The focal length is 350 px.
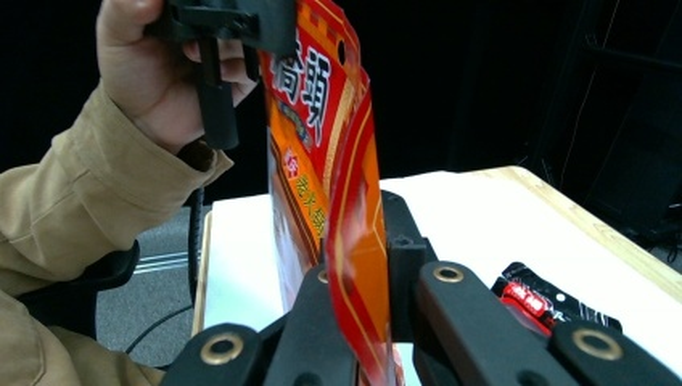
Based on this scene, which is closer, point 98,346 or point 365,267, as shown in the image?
point 365,267

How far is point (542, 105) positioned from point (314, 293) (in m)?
1.596

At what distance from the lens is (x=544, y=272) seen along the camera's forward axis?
424 mm

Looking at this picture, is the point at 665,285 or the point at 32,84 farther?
the point at 32,84

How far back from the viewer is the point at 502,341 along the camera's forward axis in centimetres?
5.2

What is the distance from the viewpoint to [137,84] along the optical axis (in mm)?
227

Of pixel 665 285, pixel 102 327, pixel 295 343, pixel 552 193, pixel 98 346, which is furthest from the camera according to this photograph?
pixel 102 327

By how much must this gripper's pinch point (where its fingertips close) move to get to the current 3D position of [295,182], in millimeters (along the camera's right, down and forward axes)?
(-29, -11, 44)

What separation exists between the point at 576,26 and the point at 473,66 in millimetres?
344

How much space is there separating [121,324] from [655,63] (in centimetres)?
181.9

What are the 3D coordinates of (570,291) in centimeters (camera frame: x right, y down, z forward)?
(26.4, 11.4, 39.8)

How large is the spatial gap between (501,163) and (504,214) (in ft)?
3.870

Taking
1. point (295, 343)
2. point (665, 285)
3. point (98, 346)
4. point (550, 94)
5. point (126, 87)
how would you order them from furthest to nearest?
point (550, 94) > point (665, 285) > point (98, 346) > point (126, 87) > point (295, 343)

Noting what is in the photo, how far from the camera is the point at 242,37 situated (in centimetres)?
16.1

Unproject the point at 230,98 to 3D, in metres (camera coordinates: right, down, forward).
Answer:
(-0.079, -0.068, 0.251)

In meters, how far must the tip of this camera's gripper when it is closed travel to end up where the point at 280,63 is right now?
0.082

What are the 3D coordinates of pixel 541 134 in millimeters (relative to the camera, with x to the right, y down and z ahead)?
(814, -238, 1409)

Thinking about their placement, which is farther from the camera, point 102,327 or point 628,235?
point 628,235

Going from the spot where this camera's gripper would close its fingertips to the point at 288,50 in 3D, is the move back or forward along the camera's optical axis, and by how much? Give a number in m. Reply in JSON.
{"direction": "forward", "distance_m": 0.028}

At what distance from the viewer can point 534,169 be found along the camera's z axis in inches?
58.81

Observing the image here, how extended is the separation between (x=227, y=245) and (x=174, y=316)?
87.5 cm

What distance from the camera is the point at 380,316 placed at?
66 millimetres

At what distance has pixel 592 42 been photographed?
121.2 cm

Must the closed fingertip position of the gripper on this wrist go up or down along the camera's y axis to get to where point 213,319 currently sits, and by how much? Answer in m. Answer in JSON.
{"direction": "down", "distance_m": 0.126}

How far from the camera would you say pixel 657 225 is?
1372 mm

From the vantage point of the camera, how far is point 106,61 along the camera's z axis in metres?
0.214

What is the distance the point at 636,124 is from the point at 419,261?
64.17 inches
